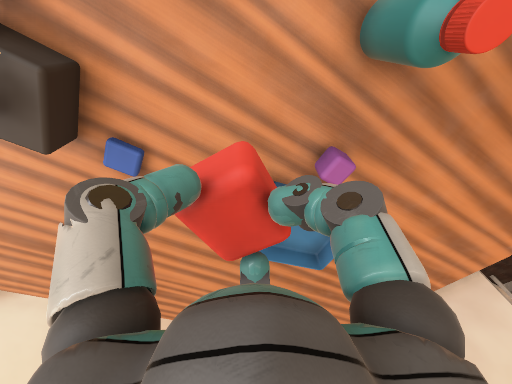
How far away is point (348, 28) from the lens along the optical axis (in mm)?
231

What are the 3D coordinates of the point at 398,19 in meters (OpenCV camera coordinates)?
(0.121, -0.146, 0.171)

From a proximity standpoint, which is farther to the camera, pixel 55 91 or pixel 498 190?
pixel 498 190

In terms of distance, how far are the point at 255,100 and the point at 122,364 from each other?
0.937ft

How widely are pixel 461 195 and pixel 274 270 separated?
1.400 ft

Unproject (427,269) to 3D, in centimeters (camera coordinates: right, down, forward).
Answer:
(46.8, 21.1, 55.1)

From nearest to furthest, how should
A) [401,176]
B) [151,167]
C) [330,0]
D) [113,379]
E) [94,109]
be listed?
[113,379] < [330,0] < [94,109] < [151,167] < [401,176]

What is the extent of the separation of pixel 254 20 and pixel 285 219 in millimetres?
239

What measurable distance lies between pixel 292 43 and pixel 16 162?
452mm

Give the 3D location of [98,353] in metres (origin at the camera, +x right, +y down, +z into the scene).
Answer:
(-0.031, 0.032, 0.040)

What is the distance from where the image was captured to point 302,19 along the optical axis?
0.740ft

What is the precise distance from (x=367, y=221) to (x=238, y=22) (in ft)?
0.854

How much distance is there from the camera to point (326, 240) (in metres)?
0.457

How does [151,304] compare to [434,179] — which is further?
[434,179]

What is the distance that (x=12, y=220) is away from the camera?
399mm

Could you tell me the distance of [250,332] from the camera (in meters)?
0.026

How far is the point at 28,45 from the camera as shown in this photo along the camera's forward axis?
21.3 centimetres

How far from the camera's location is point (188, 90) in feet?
0.872

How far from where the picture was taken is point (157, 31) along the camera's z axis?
0.749 ft

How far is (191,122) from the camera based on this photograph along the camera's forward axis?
291 mm

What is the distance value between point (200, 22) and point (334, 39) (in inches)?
6.09

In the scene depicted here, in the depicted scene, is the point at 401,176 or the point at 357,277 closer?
the point at 357,277

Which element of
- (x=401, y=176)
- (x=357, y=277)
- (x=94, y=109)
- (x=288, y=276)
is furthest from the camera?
(x=288, y=276)
